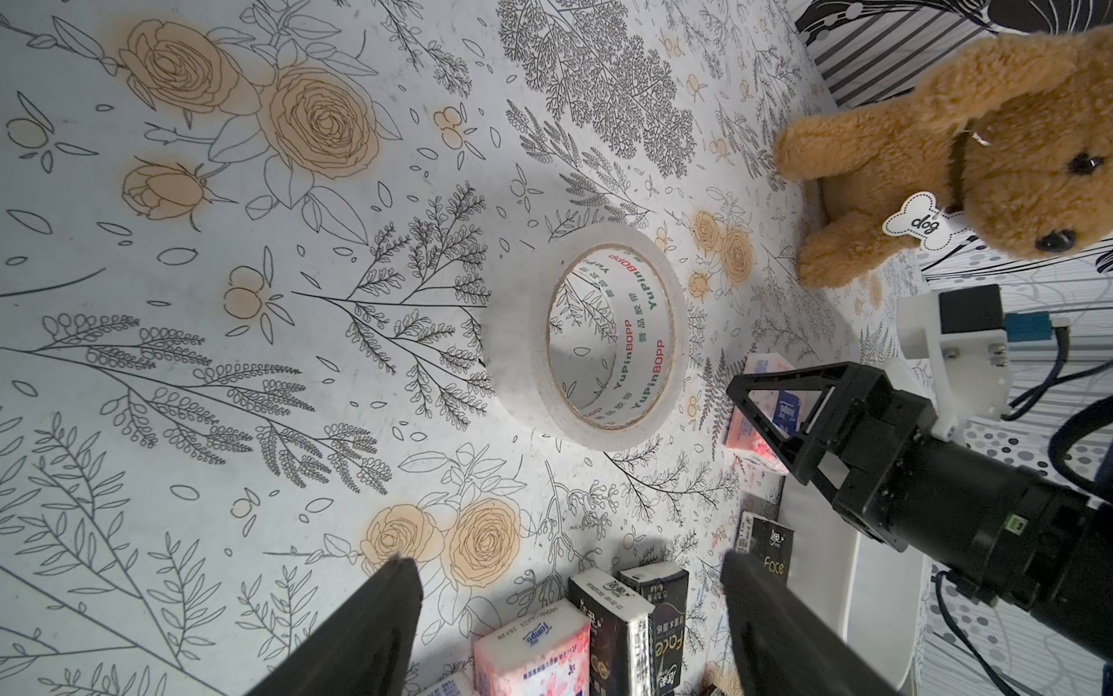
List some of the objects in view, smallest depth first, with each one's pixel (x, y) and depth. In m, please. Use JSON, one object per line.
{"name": "pink tissue pack", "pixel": [545, 652], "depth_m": 0.176}
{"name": "white tape roll", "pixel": [585, 343], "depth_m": 0.226}
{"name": "white plastic container", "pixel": [868, 592], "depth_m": 0.372}

